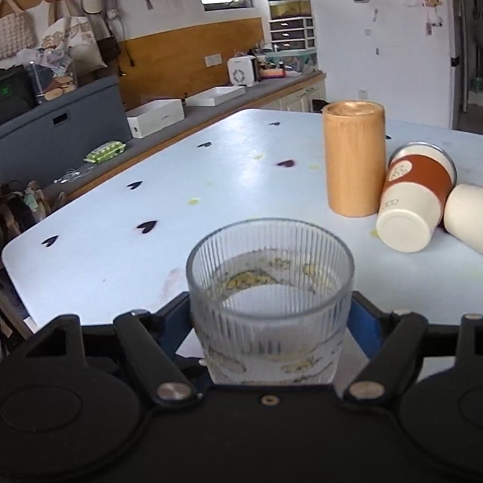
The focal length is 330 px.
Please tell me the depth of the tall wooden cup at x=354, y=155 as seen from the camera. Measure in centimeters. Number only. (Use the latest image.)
33.8

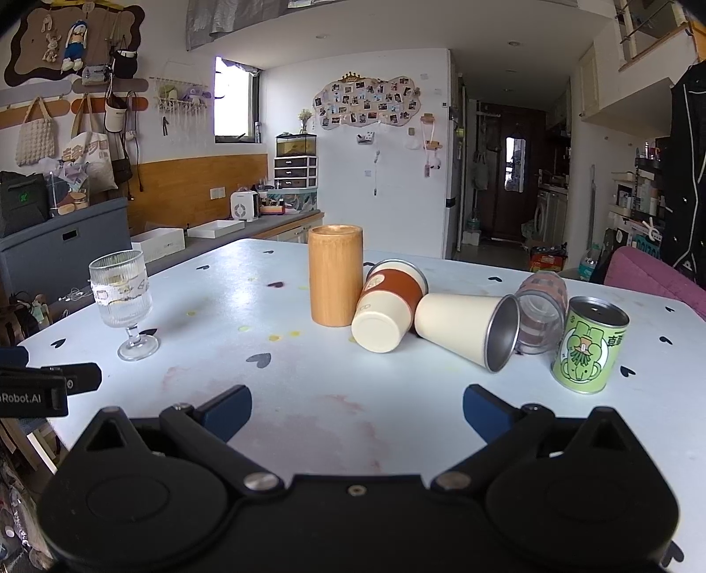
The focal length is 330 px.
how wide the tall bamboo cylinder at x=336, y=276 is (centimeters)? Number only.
6.9

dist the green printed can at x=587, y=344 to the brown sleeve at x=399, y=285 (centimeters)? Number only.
22.3

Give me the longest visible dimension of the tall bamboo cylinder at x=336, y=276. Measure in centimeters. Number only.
13.6

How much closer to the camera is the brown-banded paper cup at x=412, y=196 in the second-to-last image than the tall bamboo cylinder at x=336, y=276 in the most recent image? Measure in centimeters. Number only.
10.6

